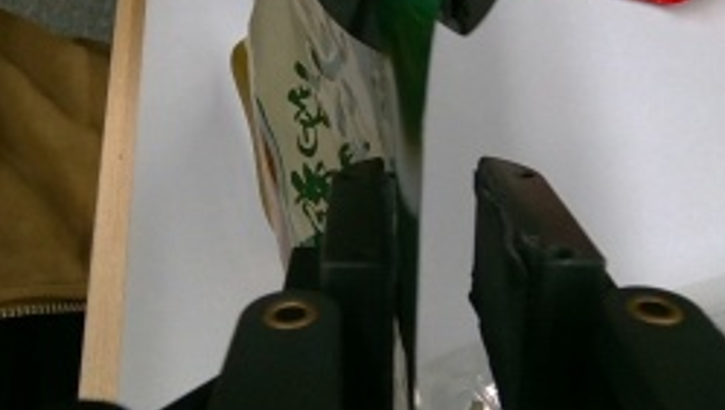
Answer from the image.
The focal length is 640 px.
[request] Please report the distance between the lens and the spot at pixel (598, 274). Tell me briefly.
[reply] Estimated at 7.2 centimetres.
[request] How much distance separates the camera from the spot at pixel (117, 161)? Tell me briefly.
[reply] Roughly 24.9 centimetres.
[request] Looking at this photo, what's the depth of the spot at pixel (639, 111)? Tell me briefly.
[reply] About 26.4 centimetres from the camera.
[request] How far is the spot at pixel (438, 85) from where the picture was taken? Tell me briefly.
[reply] 26.0 centimetres, roughly.
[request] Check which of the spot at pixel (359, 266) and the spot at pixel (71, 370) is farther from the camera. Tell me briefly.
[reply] The spot at pixel (71, 370), I'd say.
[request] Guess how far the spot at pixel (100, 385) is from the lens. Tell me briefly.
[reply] I'd estimate 22.0 centimetres.
